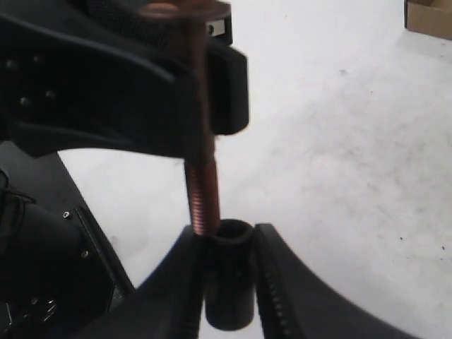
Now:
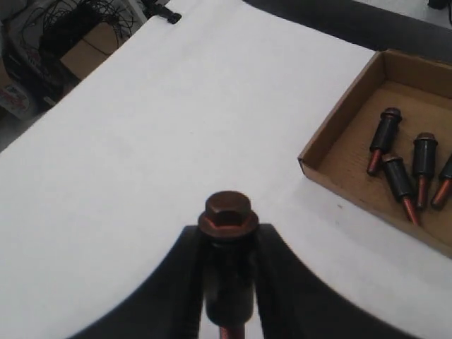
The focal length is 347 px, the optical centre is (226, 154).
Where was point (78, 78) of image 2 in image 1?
hidden
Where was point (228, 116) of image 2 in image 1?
out of view
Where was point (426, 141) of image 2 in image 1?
out of view
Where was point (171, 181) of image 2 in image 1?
[269, 51]
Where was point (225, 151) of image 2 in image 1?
[322, 24]
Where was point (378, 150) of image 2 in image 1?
out of view
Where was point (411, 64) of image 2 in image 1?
out of view
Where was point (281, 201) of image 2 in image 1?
[383, 50]
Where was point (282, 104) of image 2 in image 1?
out of view
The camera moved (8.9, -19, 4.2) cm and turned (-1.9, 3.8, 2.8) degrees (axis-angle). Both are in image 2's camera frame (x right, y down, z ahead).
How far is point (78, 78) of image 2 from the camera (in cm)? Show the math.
Same point in image 1: hidden, so can't triangulate
Depth by eye ~ 180.2 cm
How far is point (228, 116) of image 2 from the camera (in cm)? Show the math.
Same point in image 1: out of view, so can't triangulate
Depth by eye ~ 45.1 cm
